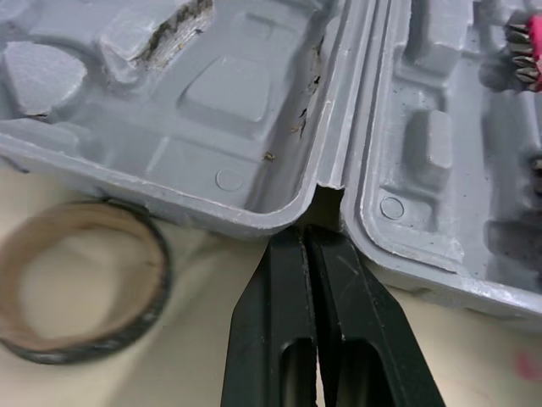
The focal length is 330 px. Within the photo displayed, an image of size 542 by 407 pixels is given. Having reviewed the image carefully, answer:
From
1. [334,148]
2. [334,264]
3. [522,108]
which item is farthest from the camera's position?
[522,108]

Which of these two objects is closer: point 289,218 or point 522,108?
point 289,218

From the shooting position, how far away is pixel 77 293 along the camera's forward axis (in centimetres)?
8.6

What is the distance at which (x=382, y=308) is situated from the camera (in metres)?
0.062

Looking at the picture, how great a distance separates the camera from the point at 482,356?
8.8 cm

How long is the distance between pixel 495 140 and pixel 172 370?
0.431 ft

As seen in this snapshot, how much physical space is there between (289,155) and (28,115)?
76 mm

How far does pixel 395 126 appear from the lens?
11.7 centimetres

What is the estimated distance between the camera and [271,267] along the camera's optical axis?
0.068 meters

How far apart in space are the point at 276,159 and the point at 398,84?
2.34 inches

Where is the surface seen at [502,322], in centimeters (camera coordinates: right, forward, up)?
(6.0, 8.7, -3.1)

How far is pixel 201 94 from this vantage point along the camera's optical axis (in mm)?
114

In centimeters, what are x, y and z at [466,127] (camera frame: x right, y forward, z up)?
(7.2, 12.4, 2.8)

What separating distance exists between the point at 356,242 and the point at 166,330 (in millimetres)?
53

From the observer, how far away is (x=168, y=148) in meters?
0.105

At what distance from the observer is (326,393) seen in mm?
64

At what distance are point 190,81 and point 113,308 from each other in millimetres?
78

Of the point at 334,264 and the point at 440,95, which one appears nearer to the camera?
the point at 334,264

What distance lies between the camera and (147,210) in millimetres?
88

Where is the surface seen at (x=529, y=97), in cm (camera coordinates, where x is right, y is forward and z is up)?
(9.6, 12.5, 4.0)

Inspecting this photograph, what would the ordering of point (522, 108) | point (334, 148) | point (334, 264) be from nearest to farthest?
point (334, 264), point (334, 148), point (522, 108)

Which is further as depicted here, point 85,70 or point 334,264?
point 85,70
